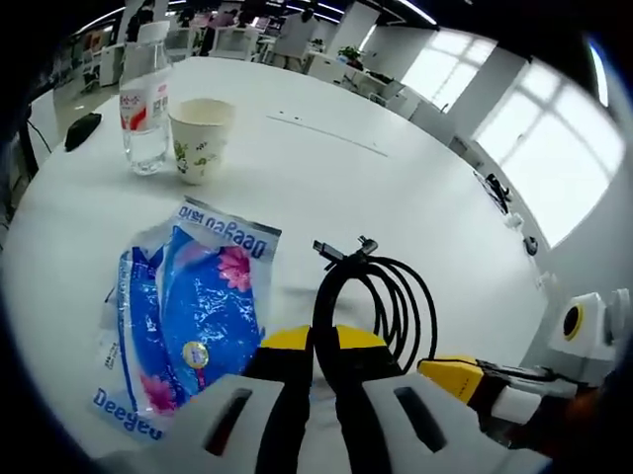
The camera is 171 millimetres above the work surface.
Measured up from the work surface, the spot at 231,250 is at 22 millimetres.
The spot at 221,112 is 75 millimetres above the work surface.
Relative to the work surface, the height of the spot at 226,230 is 23 millimetres.
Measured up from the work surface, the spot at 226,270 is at 19 millimetres.
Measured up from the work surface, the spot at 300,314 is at 0 millimetres.
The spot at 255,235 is 24 millimetres above the work surface.
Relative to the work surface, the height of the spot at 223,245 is 24 millimetres.
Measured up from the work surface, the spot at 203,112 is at 70 millimetres.
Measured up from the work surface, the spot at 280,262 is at 0 millimetres.
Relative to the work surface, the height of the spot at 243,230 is 25 millimetres.
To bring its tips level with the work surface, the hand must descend 50 millimetres.
